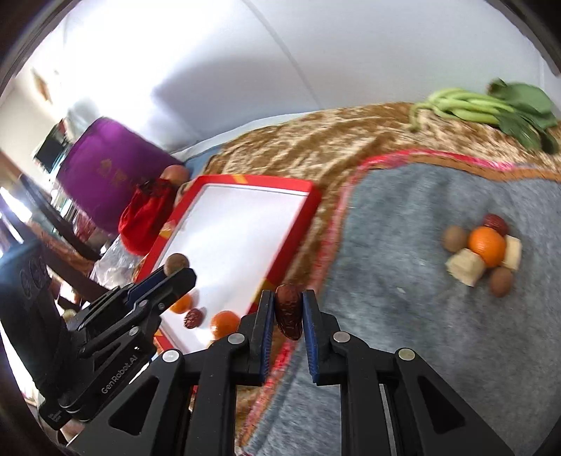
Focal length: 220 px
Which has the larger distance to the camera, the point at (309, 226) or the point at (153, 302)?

The point at (309, 226)

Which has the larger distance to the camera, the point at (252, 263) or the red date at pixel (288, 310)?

The point at (252, 263)

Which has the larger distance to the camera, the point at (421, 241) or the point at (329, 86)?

The point at (329, 86)

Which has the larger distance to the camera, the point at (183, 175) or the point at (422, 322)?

The point at (183, 175)

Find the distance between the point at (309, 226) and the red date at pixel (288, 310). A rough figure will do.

Roughly 13 cm

